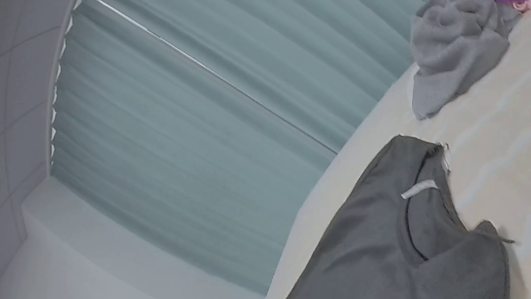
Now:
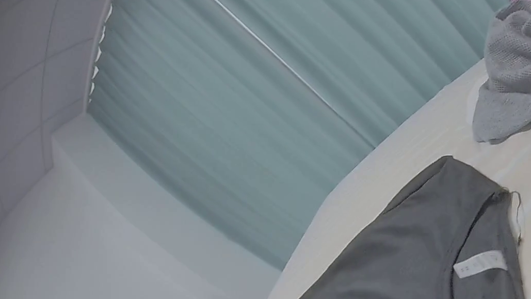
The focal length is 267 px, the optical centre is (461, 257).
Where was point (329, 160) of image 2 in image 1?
[295, 176]
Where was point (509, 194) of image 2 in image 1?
[441, 147]
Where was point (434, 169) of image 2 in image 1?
[387, 148]
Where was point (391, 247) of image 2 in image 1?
[361, 216]
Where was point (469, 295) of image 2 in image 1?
[418, 219]
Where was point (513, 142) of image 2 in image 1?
[444, 112]
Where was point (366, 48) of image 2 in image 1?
[312, 61]
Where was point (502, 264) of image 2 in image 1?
[433, 185]
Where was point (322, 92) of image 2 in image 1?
[277, 111]
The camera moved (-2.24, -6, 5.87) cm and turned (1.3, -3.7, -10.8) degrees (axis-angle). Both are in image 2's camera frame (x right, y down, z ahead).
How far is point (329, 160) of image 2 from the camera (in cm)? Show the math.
Same point in image 1: (295, 176)
Lens distortion: too large to triangulate
Depth by eye ≈ 155.0 cm
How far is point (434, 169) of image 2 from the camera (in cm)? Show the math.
Same point in image 1: (387, 148)
Lens distortion: too large to triangulate
Depth by eye ≈ 32.9 cm
